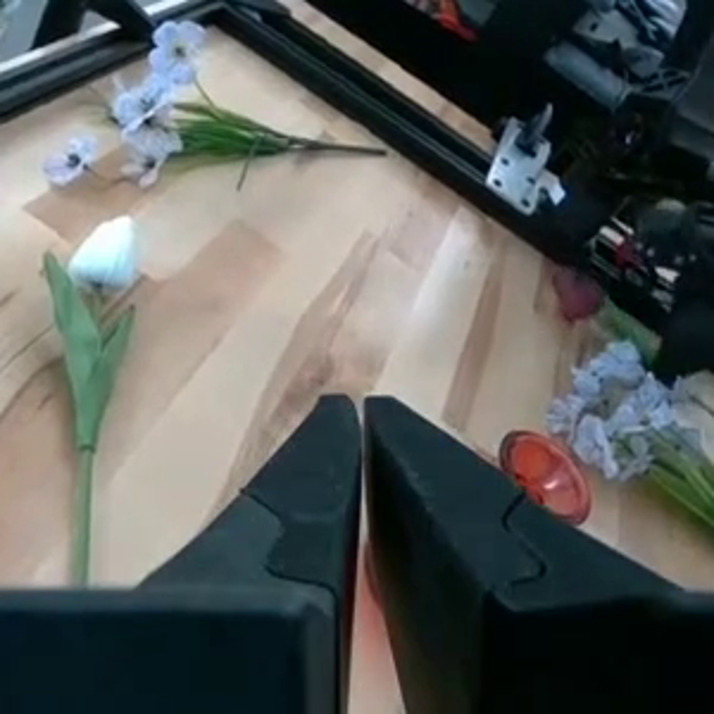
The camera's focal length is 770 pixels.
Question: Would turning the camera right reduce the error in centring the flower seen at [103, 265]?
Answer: no

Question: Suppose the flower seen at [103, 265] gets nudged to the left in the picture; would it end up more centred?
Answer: no

